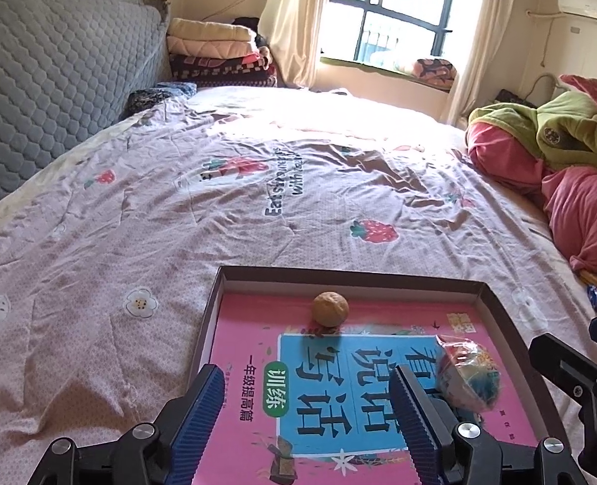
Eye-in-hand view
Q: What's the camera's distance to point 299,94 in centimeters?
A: Around 136.5 cm
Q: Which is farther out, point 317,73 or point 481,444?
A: Point 317,73
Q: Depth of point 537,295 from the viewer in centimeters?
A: Around 36.8 cm
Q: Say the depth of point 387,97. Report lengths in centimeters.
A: Around 256.6 cm
